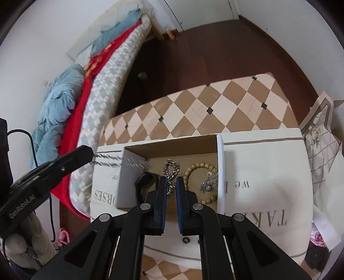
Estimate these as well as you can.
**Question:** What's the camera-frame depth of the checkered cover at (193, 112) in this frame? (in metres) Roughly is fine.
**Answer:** 0.28 m.

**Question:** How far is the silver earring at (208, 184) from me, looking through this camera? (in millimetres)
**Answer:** 220 mm.

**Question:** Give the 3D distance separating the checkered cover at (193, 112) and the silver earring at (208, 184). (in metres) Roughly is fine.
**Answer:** 0.16 m.

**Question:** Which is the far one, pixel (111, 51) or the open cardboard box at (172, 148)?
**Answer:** Pixel (111, 51).

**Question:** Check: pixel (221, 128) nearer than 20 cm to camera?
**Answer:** No.

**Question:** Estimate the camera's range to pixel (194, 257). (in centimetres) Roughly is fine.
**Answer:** 18 cm.

